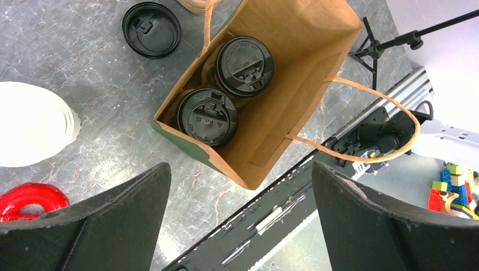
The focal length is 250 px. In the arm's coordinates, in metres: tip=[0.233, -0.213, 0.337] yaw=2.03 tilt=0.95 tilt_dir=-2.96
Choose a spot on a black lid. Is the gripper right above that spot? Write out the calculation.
Black lid: pixel (152, 29)
Where the gripper would land: (214, 159)
Error right in the image ≈ -0.048 m
Error up in the image ≈ 0.207 m
Image right, in the arm's axes = (cos(yaw), sin(yaw)) = (cos(2.03), sin(2.03)) = (-0.443, 0.896)
Image up, in the arm's axes = (-sin(yaw), cos(yaw)) = (-0.896, -0.443)
Move = error right × image right + error up × image up = -0.048 × (-0.443, 0.896) + 0.207 × (-0.896, -0.443) = (-0.164, -0.135) m
Goal = tip + move = (0.233, -0.213) + (-0.164, -0.135) = (0.069, -0.348) m
Length of the move = √((-0.164)² + (-0.135)²) = 0.212 m
Lined up (within 0.02 m)? 0.212 ≥ 0.02, so no
